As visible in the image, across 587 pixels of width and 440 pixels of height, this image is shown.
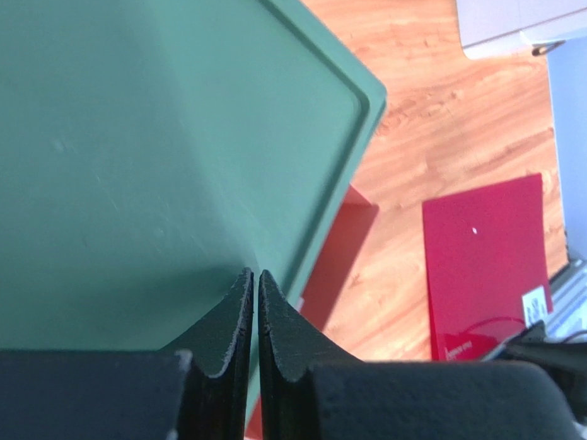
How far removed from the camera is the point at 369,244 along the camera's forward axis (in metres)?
0.500

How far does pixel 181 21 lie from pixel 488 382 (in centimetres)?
14.0

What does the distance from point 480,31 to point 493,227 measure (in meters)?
0.280

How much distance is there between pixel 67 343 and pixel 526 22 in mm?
592

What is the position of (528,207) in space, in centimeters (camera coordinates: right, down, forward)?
(38.5, -2.0, 70.8)

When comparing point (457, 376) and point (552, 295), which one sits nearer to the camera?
point (457, 376)

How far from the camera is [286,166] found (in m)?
0.163

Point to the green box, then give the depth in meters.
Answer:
(84, 166), 0.119 meters

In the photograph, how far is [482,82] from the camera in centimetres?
61.3

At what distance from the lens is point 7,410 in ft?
0.091

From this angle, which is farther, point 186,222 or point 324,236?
point 324,236

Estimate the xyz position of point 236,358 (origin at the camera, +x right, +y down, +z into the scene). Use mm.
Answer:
(-10, 25, 71)

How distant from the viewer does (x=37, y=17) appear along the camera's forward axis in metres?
0.110

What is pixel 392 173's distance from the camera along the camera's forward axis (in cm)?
51.5

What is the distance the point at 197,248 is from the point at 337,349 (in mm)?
78

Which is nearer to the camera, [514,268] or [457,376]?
[457,376]

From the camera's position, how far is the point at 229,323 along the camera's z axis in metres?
0.092

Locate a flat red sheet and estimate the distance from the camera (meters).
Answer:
(487, 260), 0.643 meters

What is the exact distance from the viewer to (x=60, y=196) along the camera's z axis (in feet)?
0.381
